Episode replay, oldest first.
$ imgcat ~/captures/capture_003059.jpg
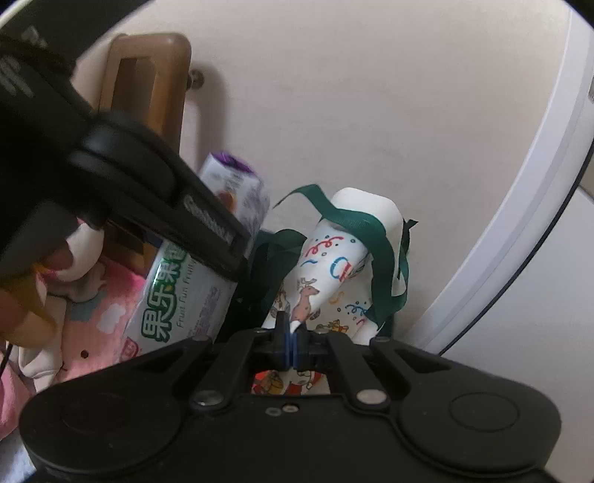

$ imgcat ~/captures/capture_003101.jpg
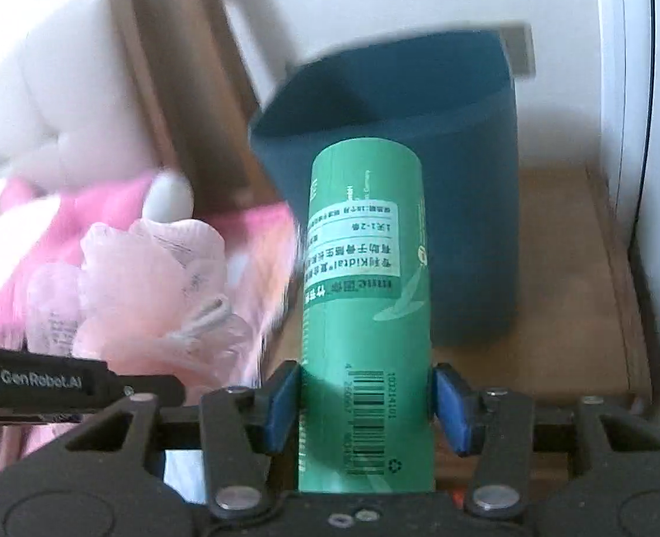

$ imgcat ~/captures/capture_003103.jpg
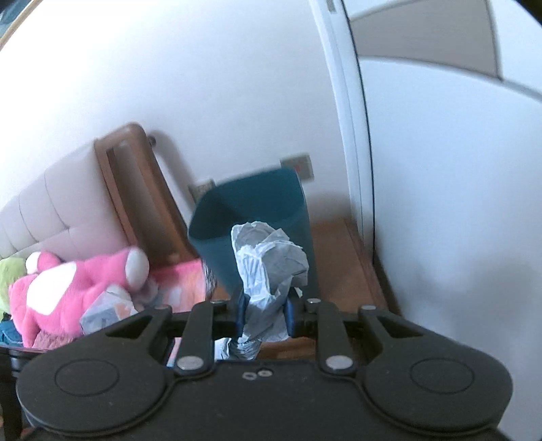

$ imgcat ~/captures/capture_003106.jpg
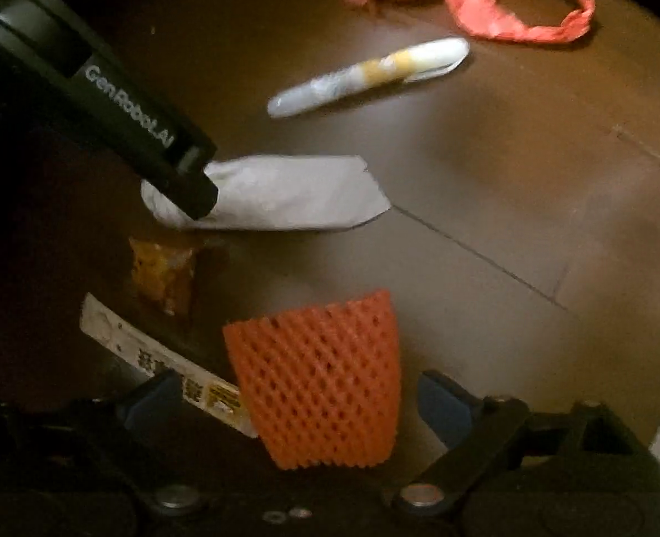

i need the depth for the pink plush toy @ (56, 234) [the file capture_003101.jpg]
Close to 23.4 inches.

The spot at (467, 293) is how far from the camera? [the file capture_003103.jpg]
Close to 10.4 inches.

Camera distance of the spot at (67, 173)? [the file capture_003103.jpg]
Maybe 22.5 inches.

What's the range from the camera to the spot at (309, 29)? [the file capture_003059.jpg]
Estimated at 11.3 inches.

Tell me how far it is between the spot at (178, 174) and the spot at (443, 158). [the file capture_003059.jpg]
It comes to 15.0 inches.

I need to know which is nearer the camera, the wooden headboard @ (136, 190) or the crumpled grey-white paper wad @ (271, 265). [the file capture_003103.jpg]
That would be the crumpled grey-white paper wad.

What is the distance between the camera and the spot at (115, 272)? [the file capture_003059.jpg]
Somewhere near 20.2 inches.

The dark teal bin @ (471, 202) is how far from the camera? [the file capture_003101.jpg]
Depth: 13.5 inches.

